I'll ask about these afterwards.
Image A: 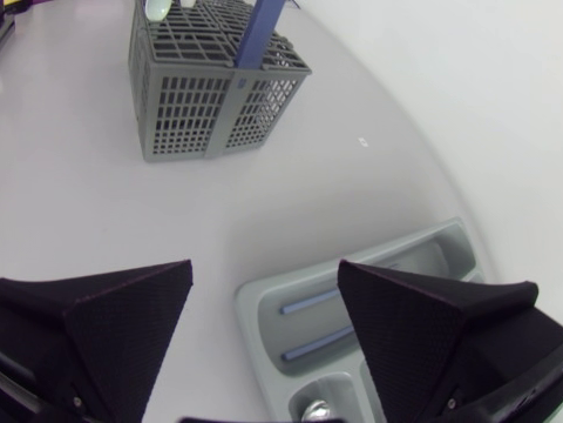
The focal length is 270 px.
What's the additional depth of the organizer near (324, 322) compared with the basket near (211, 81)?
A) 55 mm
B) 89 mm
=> A) 55 mm
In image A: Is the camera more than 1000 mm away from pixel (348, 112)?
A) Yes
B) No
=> B) No
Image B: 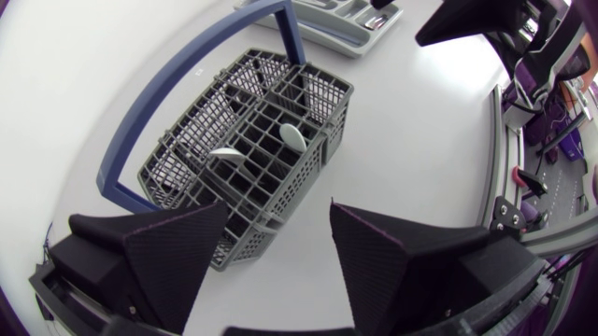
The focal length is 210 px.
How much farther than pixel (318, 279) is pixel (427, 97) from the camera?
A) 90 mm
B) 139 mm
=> A) 90 mm
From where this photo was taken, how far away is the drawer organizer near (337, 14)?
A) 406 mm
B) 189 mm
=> A) 406 mm
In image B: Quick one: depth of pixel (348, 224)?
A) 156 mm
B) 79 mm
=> B) 79 mm
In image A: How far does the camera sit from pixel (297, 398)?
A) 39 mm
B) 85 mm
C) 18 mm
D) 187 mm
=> D) 187 mm
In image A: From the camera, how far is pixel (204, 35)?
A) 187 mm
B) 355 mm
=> A) 187 mm
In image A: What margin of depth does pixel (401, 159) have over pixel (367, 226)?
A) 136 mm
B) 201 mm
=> A) 136 mm
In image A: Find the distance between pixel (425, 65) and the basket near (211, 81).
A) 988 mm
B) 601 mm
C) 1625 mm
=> B) 601 mm
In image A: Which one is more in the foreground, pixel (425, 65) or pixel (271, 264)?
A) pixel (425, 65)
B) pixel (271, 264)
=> B) pixel (271, 264)
